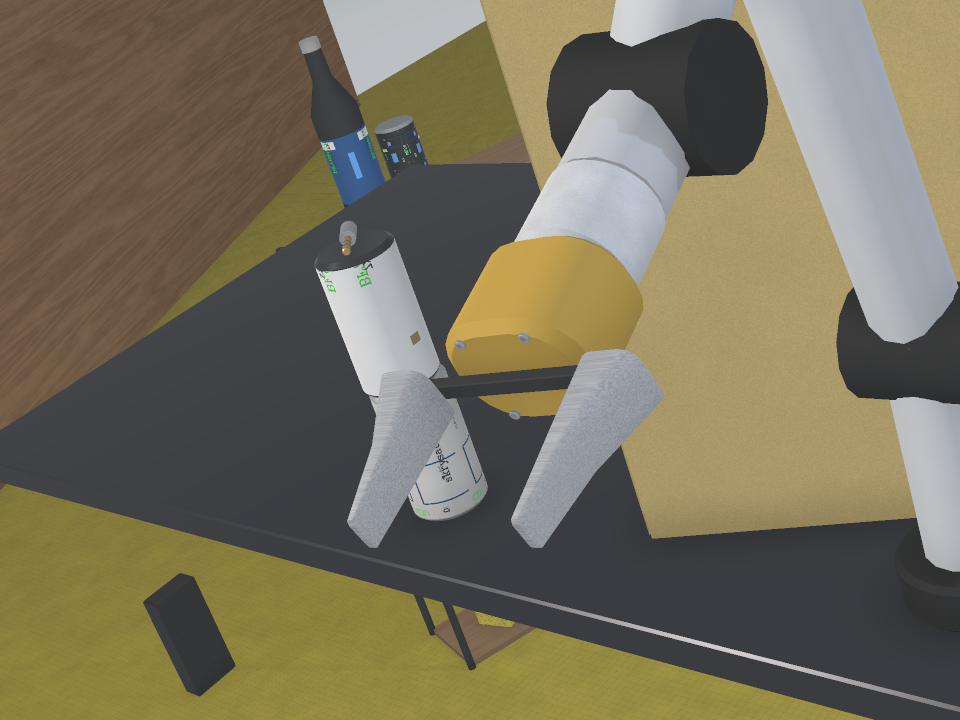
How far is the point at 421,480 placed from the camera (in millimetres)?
1250

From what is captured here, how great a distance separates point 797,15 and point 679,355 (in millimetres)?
349

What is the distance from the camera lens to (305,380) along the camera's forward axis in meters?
1.624

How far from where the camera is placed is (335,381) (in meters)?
1.596

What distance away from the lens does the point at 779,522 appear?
110.4 cm

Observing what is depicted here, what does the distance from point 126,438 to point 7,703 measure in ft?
5.284

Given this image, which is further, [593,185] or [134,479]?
[134,479]

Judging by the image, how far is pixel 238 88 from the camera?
547.9 cm

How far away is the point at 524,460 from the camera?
1318mm

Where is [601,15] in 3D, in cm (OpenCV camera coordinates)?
(7.6, -21.6, 95.6)

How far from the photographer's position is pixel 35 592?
341.0cm

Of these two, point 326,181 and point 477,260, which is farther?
point 326,181

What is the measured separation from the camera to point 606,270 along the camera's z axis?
0.629 m

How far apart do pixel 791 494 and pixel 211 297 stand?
41.54 inches

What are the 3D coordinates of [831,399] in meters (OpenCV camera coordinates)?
(0.240, 0.027, 1.040)

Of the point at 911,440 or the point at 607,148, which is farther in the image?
the point at 911,440

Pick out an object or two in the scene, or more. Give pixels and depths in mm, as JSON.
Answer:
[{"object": "plug", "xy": [347, 236], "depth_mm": 1187}]

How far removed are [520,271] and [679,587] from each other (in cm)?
50.7
